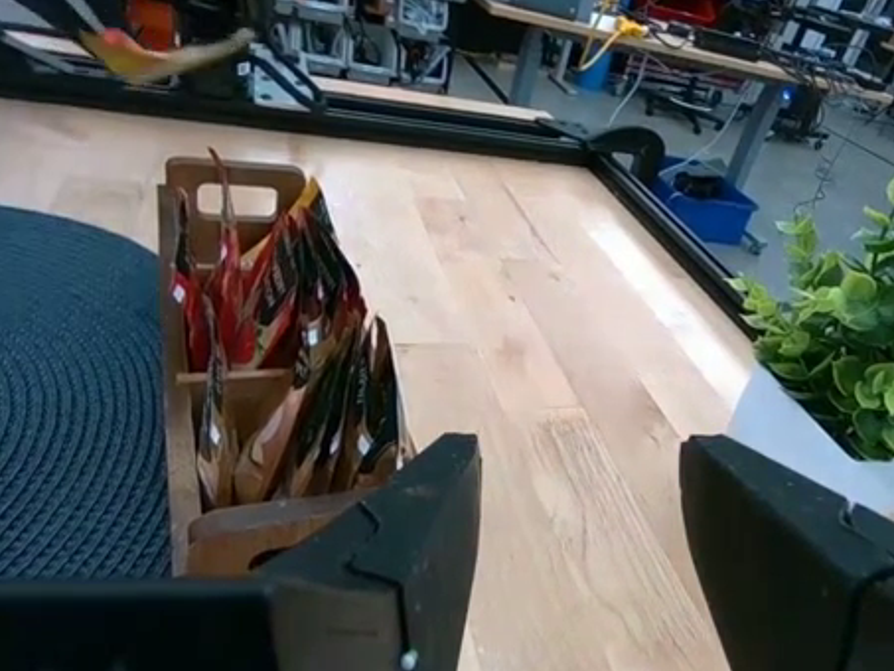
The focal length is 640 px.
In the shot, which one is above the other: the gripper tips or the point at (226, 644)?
the gripper tips
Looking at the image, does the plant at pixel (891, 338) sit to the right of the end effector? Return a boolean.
true
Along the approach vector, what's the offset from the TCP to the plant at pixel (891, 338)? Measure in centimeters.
12.2
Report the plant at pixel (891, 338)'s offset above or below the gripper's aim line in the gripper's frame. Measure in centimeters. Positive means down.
2.6
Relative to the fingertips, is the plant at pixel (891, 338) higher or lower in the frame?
higher
